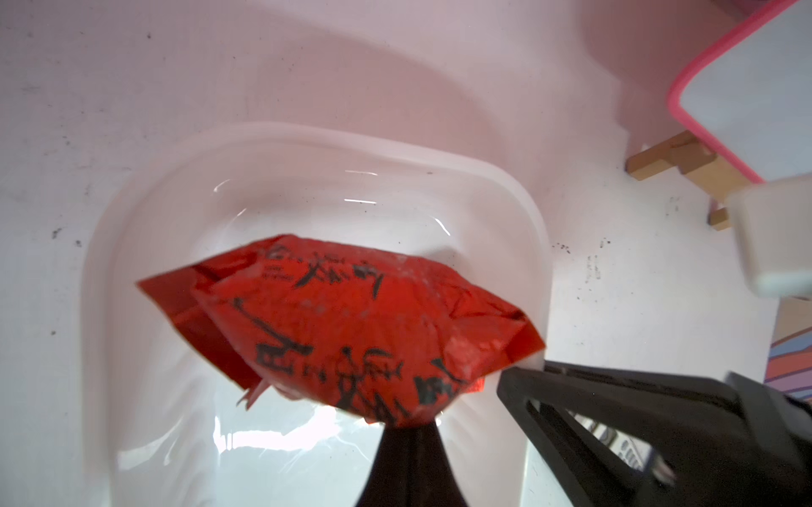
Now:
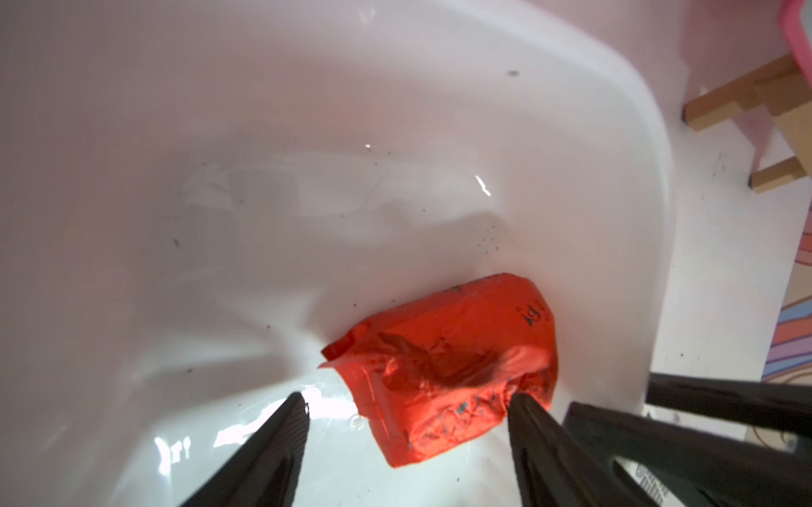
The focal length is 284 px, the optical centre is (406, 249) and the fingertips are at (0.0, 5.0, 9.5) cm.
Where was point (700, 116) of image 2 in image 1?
[639, 169]
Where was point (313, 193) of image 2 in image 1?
[321, 225]
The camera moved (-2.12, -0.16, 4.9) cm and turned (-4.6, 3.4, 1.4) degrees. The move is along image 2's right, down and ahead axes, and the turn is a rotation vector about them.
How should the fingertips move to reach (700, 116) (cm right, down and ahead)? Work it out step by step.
Same point in image 1: (639, 169)
Lens distortion: small
Without the rotation = (639, 169) rotated by (4.6, -3.4, -1.4) degrees = (615, 143)
Disparity in x = 615 - 700 = -85 px
Pixels from centre = 615 - 406 = 209 px
Depth = (focal length · move right - pixels from centre · move ahead) / disparity = (284 · (-2.12) - 209 · 4.9) / (-85) = (-602.08 - 1024.1) / (-85) = -1626.18 / (-85) = 19.1 cm
Right of the camera ≈ 19.8 cm
Down from the camera ≈ -8.4 cm
From the fingertips = (right, down, depth) - fingertips = (19.8, -8.4, 19.1) - (0.0, 5.0, 9.5) = (19.8, -13.4, 9.6) cm
Between the fingers? no
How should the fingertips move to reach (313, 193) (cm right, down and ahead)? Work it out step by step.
Same point in image 1: (321, 225)
Lens distortion: small, but non-square pixels can throw off triangulation
Depth ≈ 9.8 cm
Right of the camera = (x - centre x) · depth / focal length = (313 - 406) · 9.8 / 284 = -3.2 cm
Down from the camera = (y - centre y) · depth / focal length = (193 - 249) · 9.8 / 284 = -1.9 cm
From the fingertips = (right, down, depth) - fingertips = (-3.2, -1.9, 9.8) - (0.0, 5.0, 9.5) = (-3.2, -6.9, 0.3) cm
Between the fingers? no
